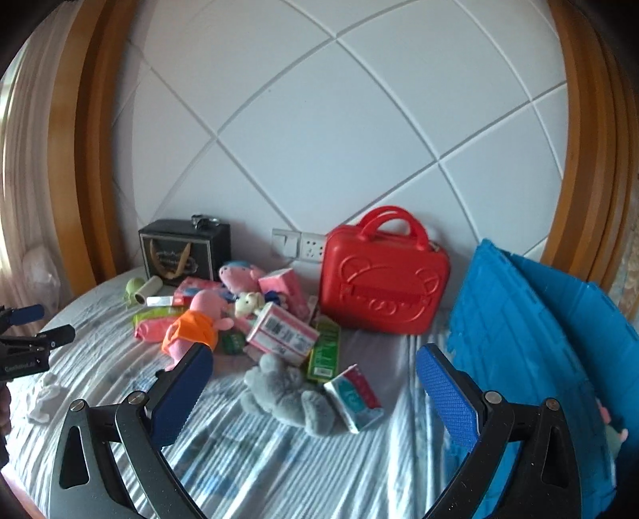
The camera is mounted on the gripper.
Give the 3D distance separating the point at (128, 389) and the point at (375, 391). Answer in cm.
49 centimeters

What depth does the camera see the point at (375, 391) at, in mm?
432 millimeters

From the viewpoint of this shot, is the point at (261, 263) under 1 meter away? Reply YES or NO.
YES

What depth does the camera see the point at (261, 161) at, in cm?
58 centimeters

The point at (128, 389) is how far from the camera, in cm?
34 centimeters

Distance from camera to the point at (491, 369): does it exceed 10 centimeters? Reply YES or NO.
YES

